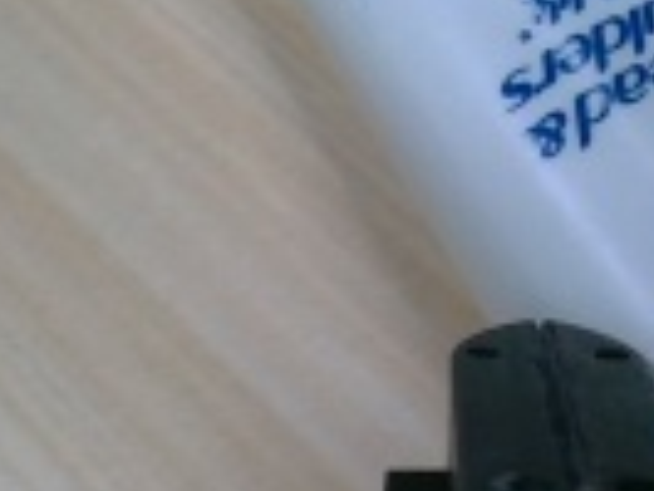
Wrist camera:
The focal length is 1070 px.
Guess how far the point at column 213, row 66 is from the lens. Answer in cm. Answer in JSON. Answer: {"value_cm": 16.2}
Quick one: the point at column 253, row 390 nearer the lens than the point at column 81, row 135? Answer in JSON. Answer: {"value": true}
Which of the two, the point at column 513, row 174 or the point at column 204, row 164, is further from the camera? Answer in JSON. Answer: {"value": "point at column 204, row 164"}
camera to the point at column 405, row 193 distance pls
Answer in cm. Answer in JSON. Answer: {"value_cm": 14.7}
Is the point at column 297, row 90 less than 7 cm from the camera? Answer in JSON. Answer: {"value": false}
